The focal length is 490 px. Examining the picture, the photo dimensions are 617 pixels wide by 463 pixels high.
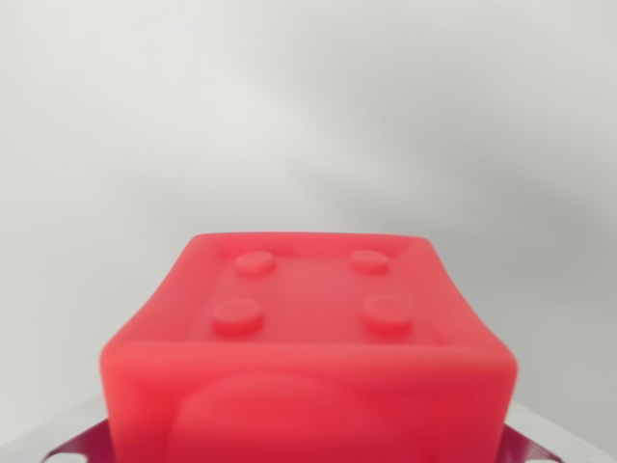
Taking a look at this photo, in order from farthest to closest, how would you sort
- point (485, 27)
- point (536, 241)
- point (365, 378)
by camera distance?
point (536, 241), point (485, 27), point (365, 378)

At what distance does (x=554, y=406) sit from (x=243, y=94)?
0.21 metres

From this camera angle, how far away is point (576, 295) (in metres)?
0.23

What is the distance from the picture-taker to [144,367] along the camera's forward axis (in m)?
0.07

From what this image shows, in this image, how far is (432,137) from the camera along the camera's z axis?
211mm

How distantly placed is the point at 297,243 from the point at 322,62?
0.13 metres

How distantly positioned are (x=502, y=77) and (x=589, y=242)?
8.6cm

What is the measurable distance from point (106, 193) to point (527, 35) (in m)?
0.19

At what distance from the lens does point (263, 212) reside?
0.725 ft

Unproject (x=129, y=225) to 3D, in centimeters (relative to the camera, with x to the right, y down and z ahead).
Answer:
(-8.5, -0.4, 22.3)

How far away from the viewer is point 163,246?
0.742 feet

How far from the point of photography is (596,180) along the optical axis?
0.22m

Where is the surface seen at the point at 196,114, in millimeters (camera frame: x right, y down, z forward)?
(-51, -51, 209)

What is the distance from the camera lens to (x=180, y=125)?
210 mm

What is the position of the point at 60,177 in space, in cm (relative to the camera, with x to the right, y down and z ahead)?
(-11.3, -2.4, 21.8)

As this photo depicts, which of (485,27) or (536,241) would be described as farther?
(536,241)

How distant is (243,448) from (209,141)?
162 mm

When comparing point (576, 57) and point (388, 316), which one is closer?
point (388, 316)

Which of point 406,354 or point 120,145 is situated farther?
point 120,145

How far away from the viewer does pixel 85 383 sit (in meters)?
0.25

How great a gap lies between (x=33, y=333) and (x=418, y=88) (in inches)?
8.42

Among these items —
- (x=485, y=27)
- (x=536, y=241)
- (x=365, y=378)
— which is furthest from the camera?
(x=536, y=241)

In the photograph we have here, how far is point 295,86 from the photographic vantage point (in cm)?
20.6
